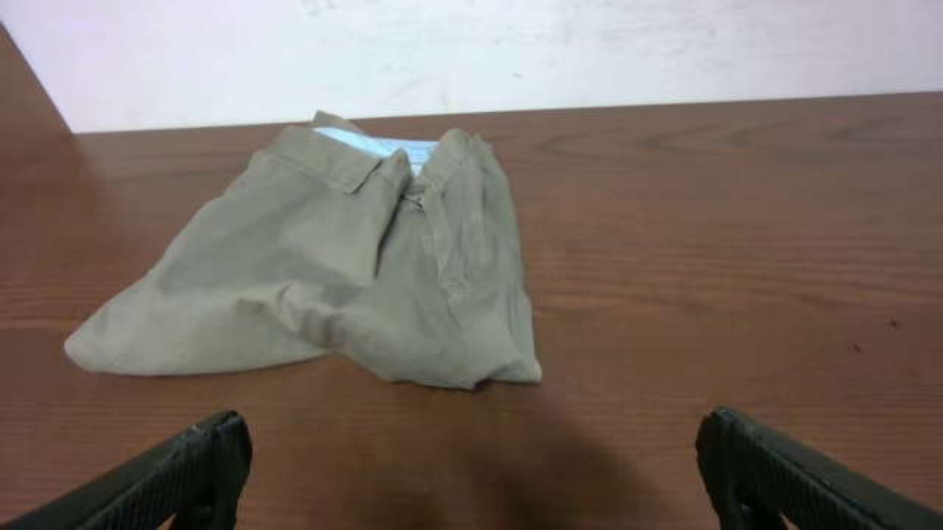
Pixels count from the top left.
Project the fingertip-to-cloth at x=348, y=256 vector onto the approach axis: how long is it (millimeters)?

Roughly 227 mm

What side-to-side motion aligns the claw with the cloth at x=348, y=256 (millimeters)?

Left 86 mm

